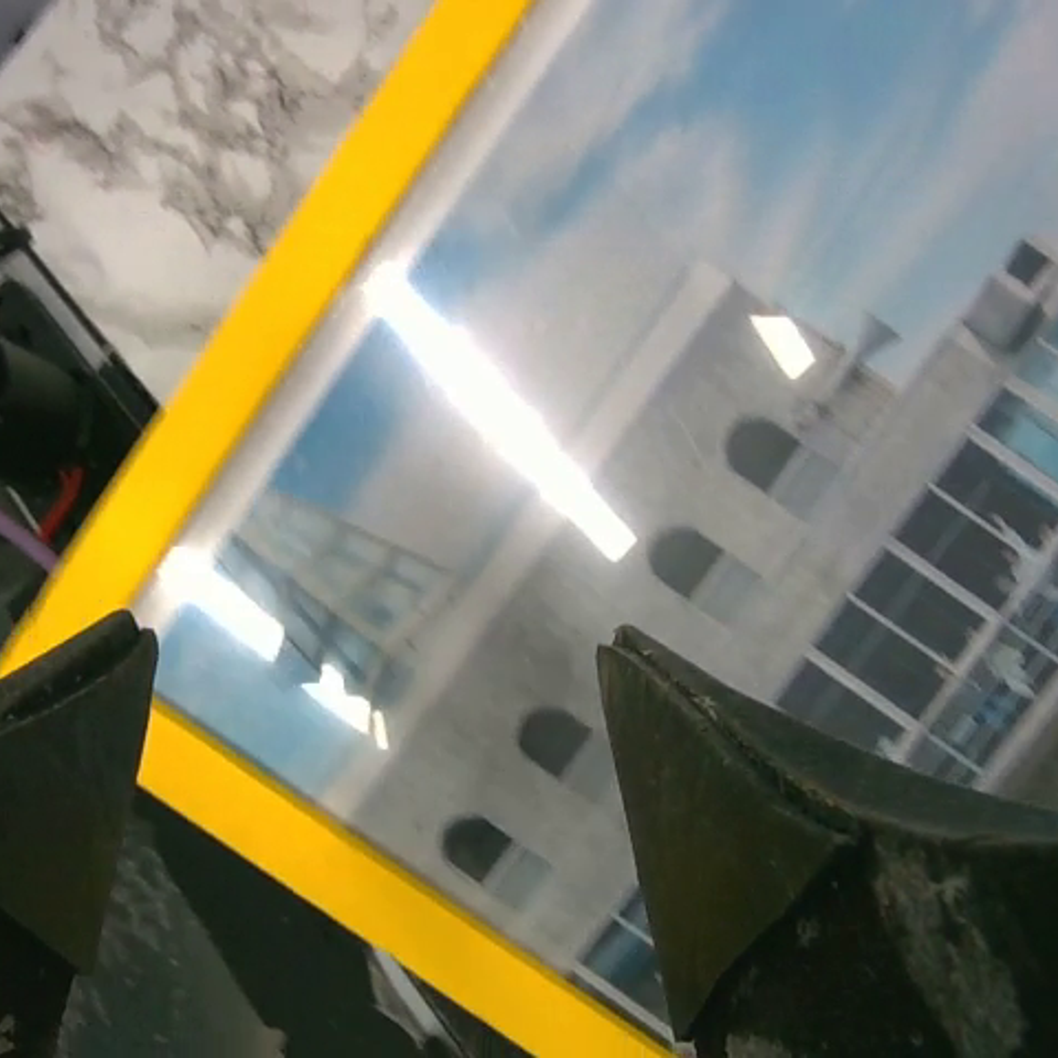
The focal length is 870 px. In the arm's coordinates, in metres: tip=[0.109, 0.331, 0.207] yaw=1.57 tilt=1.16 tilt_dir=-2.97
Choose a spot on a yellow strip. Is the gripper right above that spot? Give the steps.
Yellow strip: pixel (190, 770)
Spot straight below the gripper: (523, 691)
Error right in the image ≈ -0.086 m
Error up in the image ≈ -0.020 m
Image right, in the arm's axes = (cos(yaw), sin(yaw)) = (cos(1.57), sin(1.57)) = (0.001, 1.000)
Image up, in the arm's axes = (-sin(yaw), cos(yaw)) = (-1.000, 0.001)
Move = error right × image right + error up × image up = -0.086 × (0.001, 1.000) + (-0.020) × (-1.000, 0.001) = (0.020, -0.086) m
Target = tip + move = (0.109, 0.331) + (0.020, -0.086) = (0.129, 0.245) m
Length of the move = √(0.020² + (-0.086)²) = 0.088 m
Lined up (within 0.02 m)? 0.088 ≥ 0.02, so no
